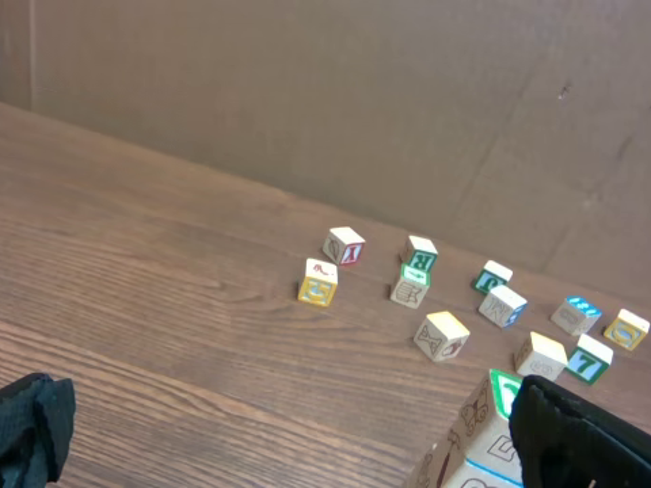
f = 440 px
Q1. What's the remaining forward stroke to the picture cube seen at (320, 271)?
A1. Estimated 28.4 cm.

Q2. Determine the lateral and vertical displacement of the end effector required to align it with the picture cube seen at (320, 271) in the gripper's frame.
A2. The sideways and vertical offset from the gripper's axis to the picture cube seen at (320, 271) is 4.1 cm to the right and 12.9 cm down.

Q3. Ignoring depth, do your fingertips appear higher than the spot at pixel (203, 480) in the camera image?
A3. Yes.

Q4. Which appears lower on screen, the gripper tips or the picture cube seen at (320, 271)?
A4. The gripper tips are lower in the frame.

